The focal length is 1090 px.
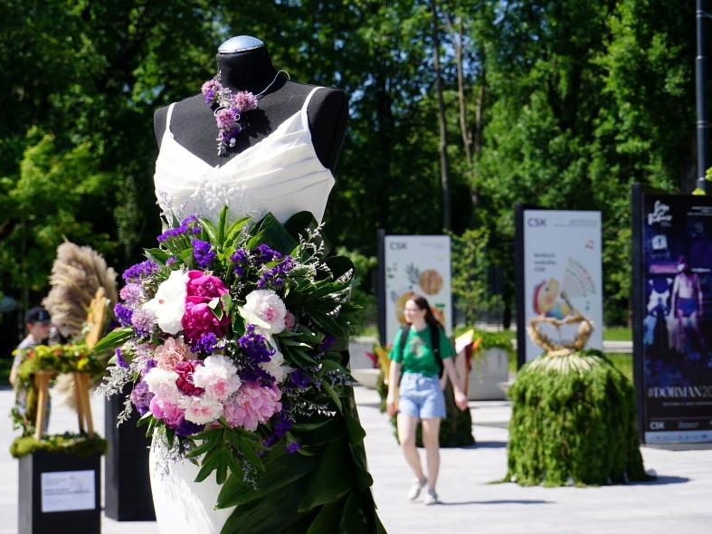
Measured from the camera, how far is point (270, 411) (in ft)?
9.72

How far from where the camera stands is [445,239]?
1599cm

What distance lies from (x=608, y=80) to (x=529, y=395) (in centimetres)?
1712

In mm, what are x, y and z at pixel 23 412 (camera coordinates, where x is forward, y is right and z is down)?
(6784, -2081, 908)

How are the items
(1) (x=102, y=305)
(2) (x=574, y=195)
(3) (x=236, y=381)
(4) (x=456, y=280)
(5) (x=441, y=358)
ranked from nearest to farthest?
(3) (x=236, y=381), (1) (x=102, y=305), (5) (x=441, y=358), (4) (x=456, y=280), (2) (x=574, y=195)

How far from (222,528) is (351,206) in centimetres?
3207

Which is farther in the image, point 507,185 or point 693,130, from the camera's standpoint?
point 507,185

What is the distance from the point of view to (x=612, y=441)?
30.0 feet

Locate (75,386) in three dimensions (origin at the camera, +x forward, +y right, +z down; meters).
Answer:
(6.64, -1.72, 0.73)

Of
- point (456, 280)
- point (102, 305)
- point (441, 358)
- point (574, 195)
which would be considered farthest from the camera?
point (574, 195)

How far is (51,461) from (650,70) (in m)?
19.8

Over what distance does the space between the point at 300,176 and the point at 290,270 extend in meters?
0.43

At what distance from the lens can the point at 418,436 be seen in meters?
12.2

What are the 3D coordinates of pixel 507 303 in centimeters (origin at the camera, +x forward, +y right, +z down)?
(4044, 561, 136)

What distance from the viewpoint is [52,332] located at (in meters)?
7.16

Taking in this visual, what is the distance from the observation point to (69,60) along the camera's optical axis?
2493 cm

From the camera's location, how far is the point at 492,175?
3393 cm

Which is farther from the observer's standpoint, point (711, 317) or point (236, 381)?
point (711, 317)

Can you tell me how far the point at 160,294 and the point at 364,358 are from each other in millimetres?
25392

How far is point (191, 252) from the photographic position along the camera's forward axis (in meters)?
3.11

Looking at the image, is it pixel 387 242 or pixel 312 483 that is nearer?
pixel 312 483

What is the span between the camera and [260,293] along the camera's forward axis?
2985mm

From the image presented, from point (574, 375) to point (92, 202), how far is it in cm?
2038
